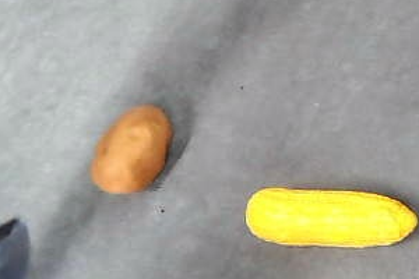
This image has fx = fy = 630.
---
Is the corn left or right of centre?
Right.

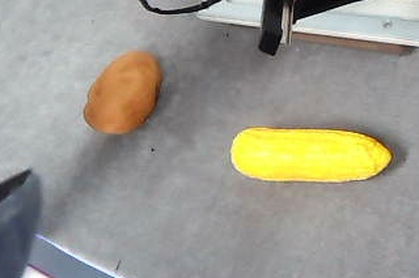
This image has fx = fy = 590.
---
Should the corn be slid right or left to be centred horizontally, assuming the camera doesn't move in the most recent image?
Left.

